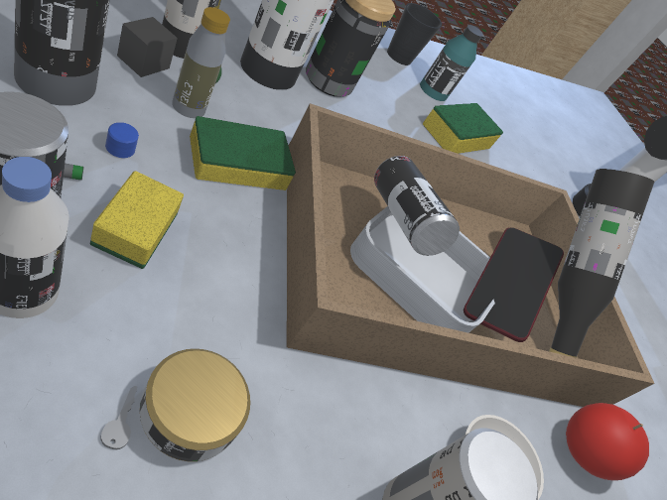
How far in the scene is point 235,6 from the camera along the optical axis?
0.899 metres

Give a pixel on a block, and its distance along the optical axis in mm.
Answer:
[146, 46], 659 mm

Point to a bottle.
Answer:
(201, 64)

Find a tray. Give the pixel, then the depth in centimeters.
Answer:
[432, 272], 69.3 centimeters

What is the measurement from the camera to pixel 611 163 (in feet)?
3.752

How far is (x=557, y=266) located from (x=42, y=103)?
1.907 ft

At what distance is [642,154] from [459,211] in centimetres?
31.4

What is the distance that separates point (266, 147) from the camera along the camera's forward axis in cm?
66.0

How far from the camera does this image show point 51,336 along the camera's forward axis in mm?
442

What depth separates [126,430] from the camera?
1.384ft

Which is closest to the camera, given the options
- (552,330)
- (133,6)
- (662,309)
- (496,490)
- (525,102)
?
(496,490)

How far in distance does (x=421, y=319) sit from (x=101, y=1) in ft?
1.549

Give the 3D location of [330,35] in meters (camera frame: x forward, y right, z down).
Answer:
(0.794, -0.006, -0.307)

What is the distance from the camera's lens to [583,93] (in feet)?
4.332

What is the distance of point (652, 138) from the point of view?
85.6 cm

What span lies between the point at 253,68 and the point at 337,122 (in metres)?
0.179

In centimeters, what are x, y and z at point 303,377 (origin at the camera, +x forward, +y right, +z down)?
(52.6, -2.9, 12.1)

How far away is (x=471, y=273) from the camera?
719mm

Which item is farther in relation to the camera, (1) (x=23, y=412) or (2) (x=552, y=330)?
(2) (x=552, y=330)

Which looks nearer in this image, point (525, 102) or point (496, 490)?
point (496, 490)
